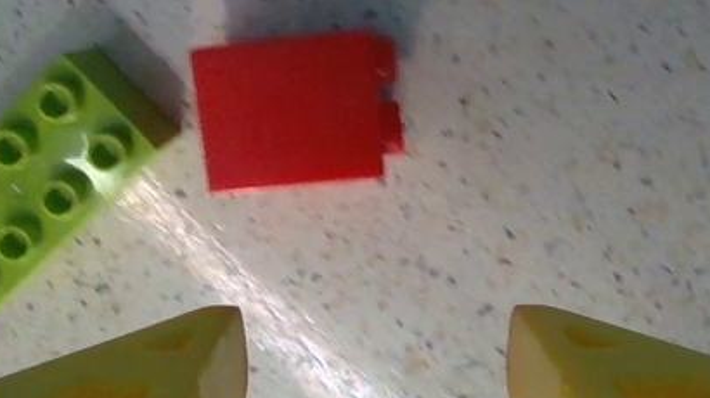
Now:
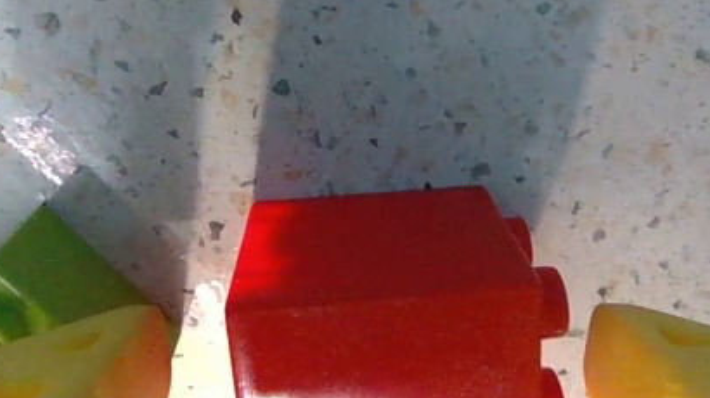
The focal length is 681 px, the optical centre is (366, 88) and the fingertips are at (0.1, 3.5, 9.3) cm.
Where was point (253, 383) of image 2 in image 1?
[207, 108]
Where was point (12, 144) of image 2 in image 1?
[78, 6]
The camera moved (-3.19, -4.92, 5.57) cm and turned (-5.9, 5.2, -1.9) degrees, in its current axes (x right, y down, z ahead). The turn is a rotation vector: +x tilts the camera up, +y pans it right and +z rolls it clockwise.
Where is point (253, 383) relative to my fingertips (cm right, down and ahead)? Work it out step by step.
Same point in image 1: (207, 108)
Lens distortion: small
Corrected for the turn = (207, 108) rotated by (5.9, -5.2, 1.9) degrees = (140, 31)
Shift in y = 31 - 383 = -352 px
Pixels from centre = 31 - 88 = -57 px
Depth = (focal length * move down - pixels from centre * move ahead) / shift = (681 * (-4.92) - (-57) * 5.57) / (-352) = (-3350.52 - (-317.49)) / (-352) = -3033.03 / (-352) = 8.6 cm
Right of the camera = (x - centre x) * depth / focal length = (253 - 366) * 8.6 / 681 = -1.4 cm
Down from the camera = (y - centre y) * depth / focal length = (383 - 88) * 8.6 / 681 = 3.7 cm
From the fingertips = (right, down, depth) - fingertips = (-1.4, 3.7, 8.6) - (0.1, 3.5, 9.3) = (-1.5, 0.2, -0.7) cm
Between the fingers? yes
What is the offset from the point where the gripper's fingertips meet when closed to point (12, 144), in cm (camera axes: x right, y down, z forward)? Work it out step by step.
Same point in image 1: (78, 6)
Lens distortion: small
Corrected for the turn = (78, 6) rotated by (5.9, -5.2, 1.9) degrees = (0, -83)
Shift in y = -83 - 144 = -227 px
Pixels from centre = -83 - 88 = -171 px
Depth = (focal length * move down - pixels from centre * move ahead) / shift = (681 * (-4.92) - (-171) * 5.57) / (-227) = (-3350.52 - (-952.47)) / (-227) = -2398.05 / (-227) = 10.6 cm
Right of the camera = (x - centre x) * depth / focal length = (12 - 366) * 10.6 / 681 = -5.5 cm
Down from the camera = (y - centre y) * depth / focal length = (144 - 88) * 10.6 / 681 = 0.9 cm
From the fingertips = (right, down, depth) - fingertips = (-5.5, 0.9, 10.6) - (0.1, 3.5, 9.3) = (-5.6, -2.6, 1.3) cm
Between the fingers? no
